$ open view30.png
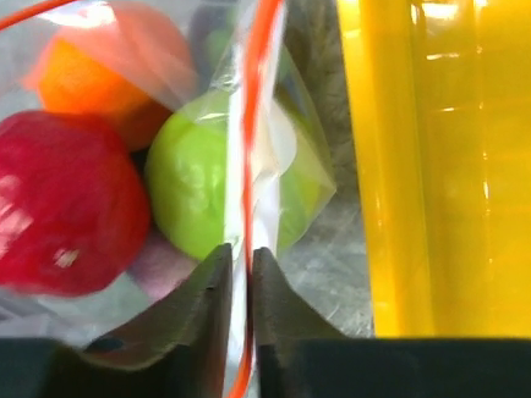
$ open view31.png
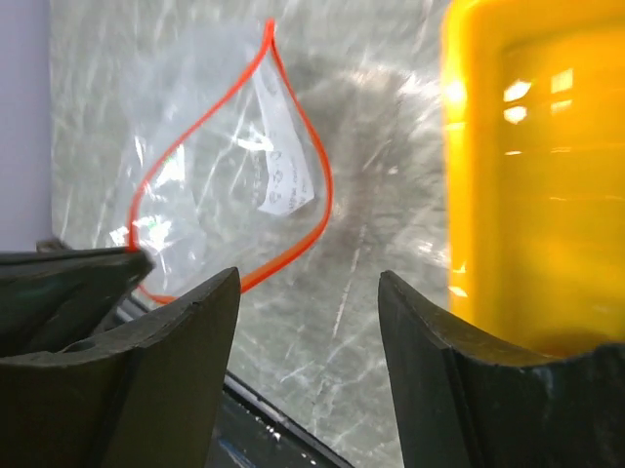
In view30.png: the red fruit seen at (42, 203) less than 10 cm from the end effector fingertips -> Yes.
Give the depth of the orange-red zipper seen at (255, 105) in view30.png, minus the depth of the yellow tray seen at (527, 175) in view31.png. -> -6.2 cm.
